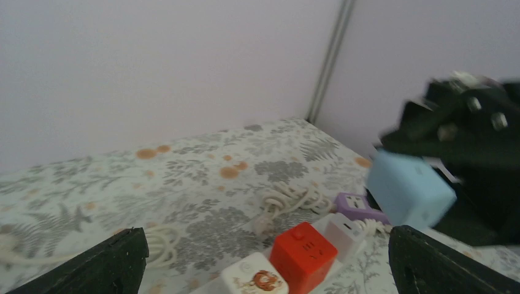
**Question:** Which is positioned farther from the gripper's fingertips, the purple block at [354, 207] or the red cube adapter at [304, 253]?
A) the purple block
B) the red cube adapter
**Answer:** A

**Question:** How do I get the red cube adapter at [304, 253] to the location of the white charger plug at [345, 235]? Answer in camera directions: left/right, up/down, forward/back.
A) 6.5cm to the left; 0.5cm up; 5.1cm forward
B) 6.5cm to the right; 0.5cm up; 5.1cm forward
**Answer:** B

